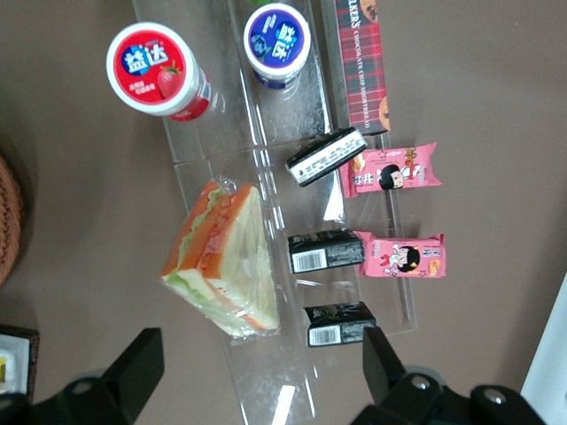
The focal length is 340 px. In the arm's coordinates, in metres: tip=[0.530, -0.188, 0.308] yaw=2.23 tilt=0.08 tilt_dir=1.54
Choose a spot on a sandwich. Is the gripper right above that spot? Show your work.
Sandwich: pixel (217, 267)
Where the gripper would land: (267, 243)
Error right in the image ≈ -0.030 m
Error up in the image ≈ 0.010 m (measured in the arm's xy plane; from this camera angle, the point appears below the landing spot)
Image right, in the arm's axes = (cos(yaw), sin(yaw)) = (cos(2.23), sin(2.23)) = (-0.612, 0.790)
Image up, in the arm's axes = (-sin(yaw), cos(yaw)) = (-0.790, -0.612)
Move = error right · image right + error up · image up = -0.030 · (-0.612, 0.790) + 0.010 · (-0.790, -0.612) = (0.010, -0.030) m
Target = tip + move = (0.530, -0.188) + (0.010, -0.030) = (0.540, -0.218) m
Length of the move = √(0.010² + (-0.030)²) = 0.032 m
Lined up (within 0.02 m)? 0.032 ≥ 0.02, so no
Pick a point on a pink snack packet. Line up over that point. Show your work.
Pink snack packet: pixel (375, 170)
Where the gripper would land: (267, 243)
Error right in the image ≈ 0.128 m
Error up in the image ≈ 0.057 m
Image right, in the arm's axes = (cos(yaw), sin(yaw)) = (cos(2.23), sin(2.23)) = (-0.612, 0.790)
Image up, in the arm's axes = (-sin(yaw), cos(yaw)) = (-0.790, -0.612)
Move = error right · image right + error up · image up = 0.128 · (-0.612, 0.790) + 0.057 · (-0.790, -0.612) = (-0.123, 0.066) m
Target = tip + move = (0.530, -0.188) + (-0.123, 0.066) = (0.407, -0.122) m
Length of the move = √((-0.123)² + 0.066²) = 0.140 m
Lined up already (within 0.02 m)? 0.140 ≥ 0.02, so no
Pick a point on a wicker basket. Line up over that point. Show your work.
Wicker basket: pixel (11, 198)
Where the gripper would land: (267, 243)
Error right in the image ≈ -0.295 m
Error up in the image ≈ 0.034 m
Image right, in the arm's axes = (cos(yaw), sin(yaw)) = (cos(2.23), sin(2.23)) = (-0.612, 0.790)
Image up, in the arm's axes = (-sin(yaw), cos(yaw)) = (-0.790, -0.612)
Move = error right · image right + error up · image up = -0.295 · (-0.612, 0.790) + 0.034 · (-0.790, -0.612) = (0.154, -0.254) m
Target = tip + move = (0.530, -0.188) + (0.154, -0.254) = (0.684, -0.442) m
Length of the move = √(0.154² + (-0.254)²) = 0.297 m
Lined up already (within 0.02 m)? 0.297 ≥ 0.02, so no
